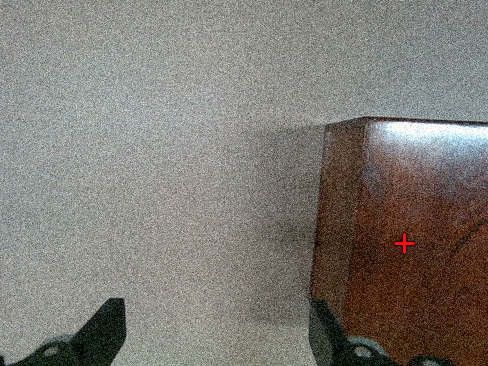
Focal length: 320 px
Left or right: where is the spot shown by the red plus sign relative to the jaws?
right
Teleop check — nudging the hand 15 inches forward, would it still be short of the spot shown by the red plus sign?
no
